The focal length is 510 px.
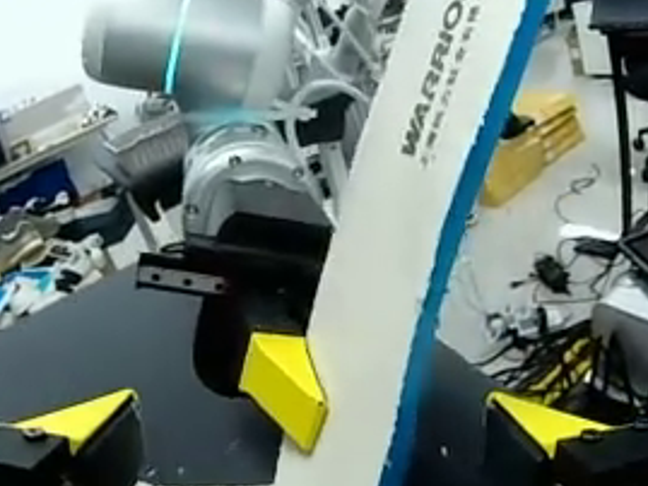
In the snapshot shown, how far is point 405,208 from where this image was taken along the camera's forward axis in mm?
126

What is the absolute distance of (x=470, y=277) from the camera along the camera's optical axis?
176.1 centimetres

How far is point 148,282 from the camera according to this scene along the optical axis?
22.6 cm

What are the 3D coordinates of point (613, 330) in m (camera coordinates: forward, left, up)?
(0.923, -0.597, -0.187)

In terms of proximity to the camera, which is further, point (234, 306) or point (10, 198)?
point (10, 198)

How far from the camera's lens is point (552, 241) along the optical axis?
1.794 meters

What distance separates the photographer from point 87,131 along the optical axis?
13.085ft

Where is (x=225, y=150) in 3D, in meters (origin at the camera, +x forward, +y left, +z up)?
(0.332, 0.066, 0.062)

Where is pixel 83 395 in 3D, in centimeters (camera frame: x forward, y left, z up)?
(40.5, 21.4, -13.9)

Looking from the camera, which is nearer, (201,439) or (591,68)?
(201,439)

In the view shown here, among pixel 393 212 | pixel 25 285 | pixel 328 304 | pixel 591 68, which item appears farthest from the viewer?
pixel 591 68

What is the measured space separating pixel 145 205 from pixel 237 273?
1.159m

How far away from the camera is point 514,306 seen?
153.5cm

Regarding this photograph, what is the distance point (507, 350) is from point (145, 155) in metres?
1.122

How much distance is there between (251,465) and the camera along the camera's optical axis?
0.290 m

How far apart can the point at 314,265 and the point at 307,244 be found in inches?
0.87

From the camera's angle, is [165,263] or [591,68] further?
[591,68]

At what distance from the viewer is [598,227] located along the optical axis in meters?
1.772

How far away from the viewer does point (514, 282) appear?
1.649 m

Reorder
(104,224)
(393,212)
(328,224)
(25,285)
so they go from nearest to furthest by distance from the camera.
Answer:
(393,212) < (328,224) < (25,285) < (104,224)

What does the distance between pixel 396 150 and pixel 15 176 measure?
468.7cm

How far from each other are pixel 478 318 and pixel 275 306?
1440 millimetres

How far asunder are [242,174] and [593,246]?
1669 mm
